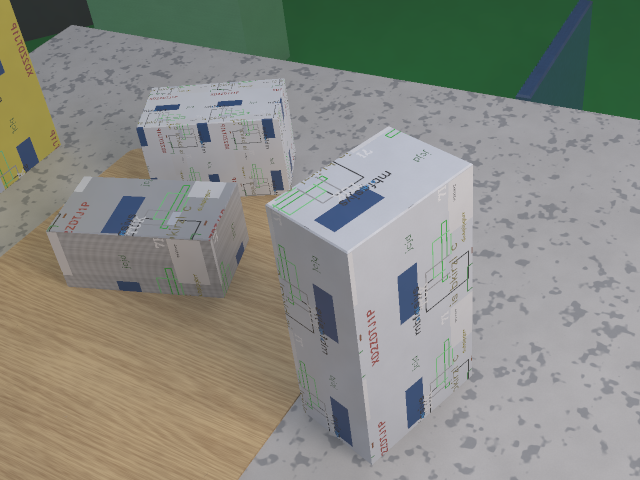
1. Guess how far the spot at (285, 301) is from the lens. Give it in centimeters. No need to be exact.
49 cm.
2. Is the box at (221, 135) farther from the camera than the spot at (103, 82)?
No.
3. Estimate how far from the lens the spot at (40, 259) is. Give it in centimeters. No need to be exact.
70 cm.
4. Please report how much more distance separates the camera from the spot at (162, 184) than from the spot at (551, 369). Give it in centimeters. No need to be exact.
10 cm.
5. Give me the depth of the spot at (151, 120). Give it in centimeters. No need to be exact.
70 cm.
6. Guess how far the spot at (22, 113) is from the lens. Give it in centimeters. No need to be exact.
79 cm.
